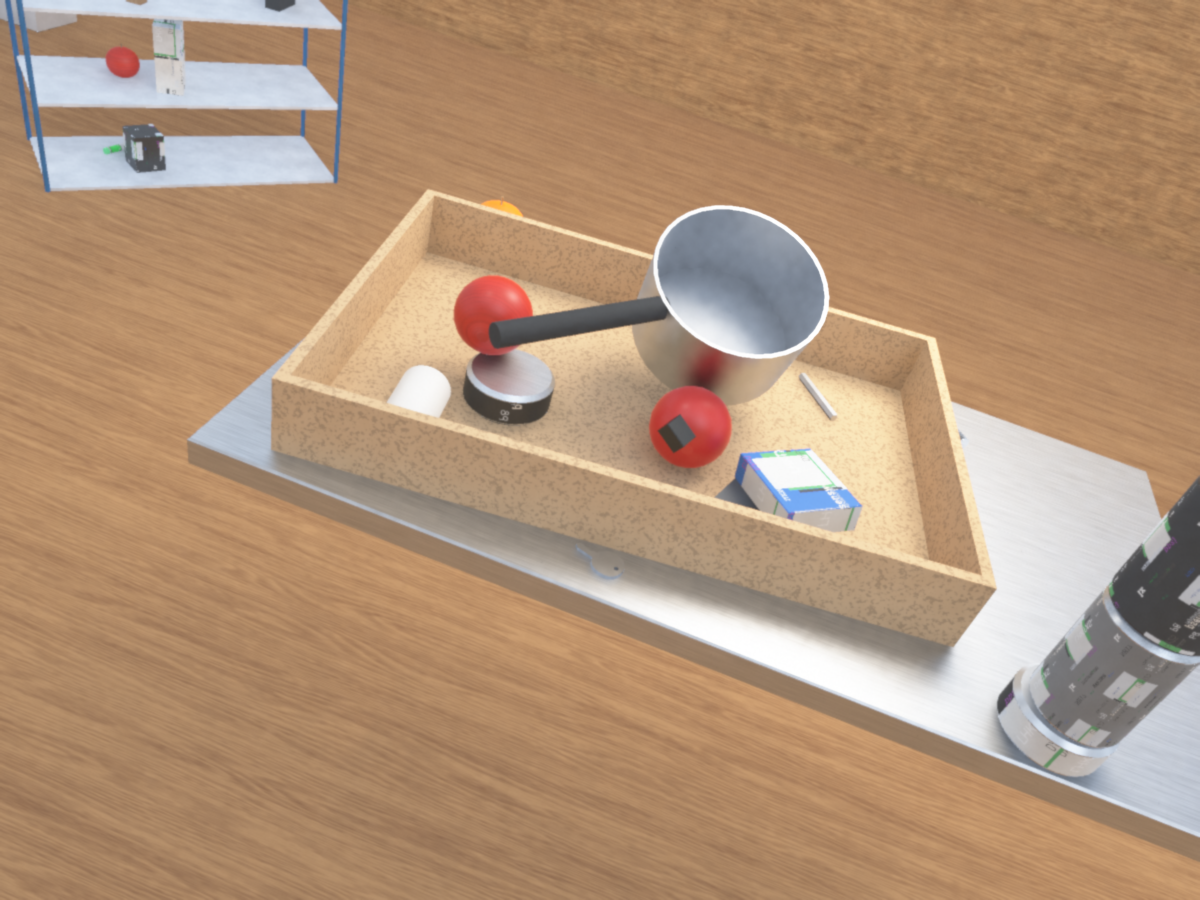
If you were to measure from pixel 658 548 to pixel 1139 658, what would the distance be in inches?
13.91

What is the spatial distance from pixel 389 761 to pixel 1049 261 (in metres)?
3.12

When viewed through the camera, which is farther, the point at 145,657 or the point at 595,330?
the point at 145,657

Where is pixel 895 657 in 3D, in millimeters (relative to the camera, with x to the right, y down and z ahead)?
(243, 170, 759)

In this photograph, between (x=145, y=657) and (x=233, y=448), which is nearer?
(x=233, y=448)

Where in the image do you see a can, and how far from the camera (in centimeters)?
[508,387], 85.5 centimeters

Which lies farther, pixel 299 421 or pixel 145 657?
pixel 145 657

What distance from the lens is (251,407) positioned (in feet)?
2.66

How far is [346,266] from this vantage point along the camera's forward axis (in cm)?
228.7

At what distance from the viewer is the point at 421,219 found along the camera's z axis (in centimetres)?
101.0

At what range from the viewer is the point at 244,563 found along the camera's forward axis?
1519 mm

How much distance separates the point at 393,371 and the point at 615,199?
7.254 ft

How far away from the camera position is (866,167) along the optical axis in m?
3.76

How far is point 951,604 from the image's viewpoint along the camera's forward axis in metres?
0.76

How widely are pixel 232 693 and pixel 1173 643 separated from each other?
1186 millimetres

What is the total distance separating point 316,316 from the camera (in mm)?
2096

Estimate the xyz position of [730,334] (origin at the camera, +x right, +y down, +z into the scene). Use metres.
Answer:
(0.133, -0.117, 0.940)

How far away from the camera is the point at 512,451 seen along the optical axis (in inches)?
28.90
